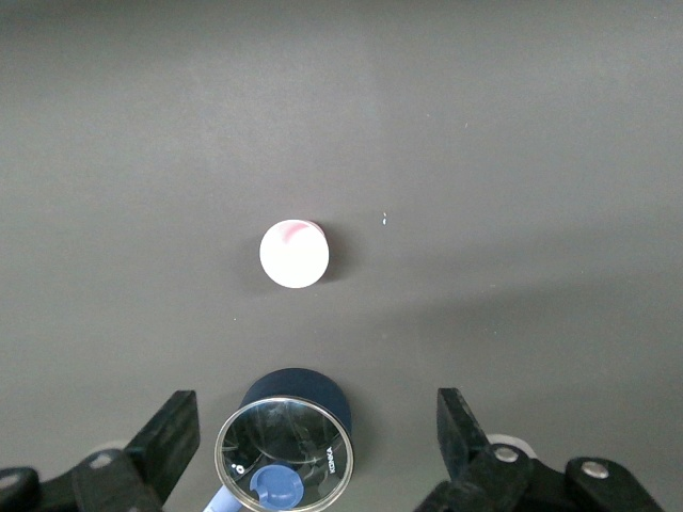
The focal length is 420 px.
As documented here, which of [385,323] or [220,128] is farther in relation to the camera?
[385,323]

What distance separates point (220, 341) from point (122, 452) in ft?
1.56

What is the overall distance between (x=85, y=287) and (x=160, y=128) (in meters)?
0.24

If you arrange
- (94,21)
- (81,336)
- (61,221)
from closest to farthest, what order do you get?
(94,21), (61,221), (81,336)

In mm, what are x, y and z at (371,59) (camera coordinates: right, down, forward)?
(31, -235, 481)

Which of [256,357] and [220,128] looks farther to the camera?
[256,357]

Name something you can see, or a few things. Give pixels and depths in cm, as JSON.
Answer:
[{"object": "pink cup", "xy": [294, 254], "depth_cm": 46.8}]

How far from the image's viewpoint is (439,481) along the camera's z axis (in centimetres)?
60.1

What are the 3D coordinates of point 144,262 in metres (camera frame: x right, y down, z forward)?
(-0.266, 0.004, 0.546)

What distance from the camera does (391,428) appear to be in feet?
1.92

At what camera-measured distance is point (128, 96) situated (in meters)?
0.50

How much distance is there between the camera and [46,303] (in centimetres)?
56.4

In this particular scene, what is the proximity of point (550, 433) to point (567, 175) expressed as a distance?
0.36 metres

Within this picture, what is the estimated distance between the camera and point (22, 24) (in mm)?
488

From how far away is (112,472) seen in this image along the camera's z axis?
0.10m

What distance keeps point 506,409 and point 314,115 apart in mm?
469

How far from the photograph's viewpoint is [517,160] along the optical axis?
499mm

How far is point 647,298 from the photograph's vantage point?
1.740ft
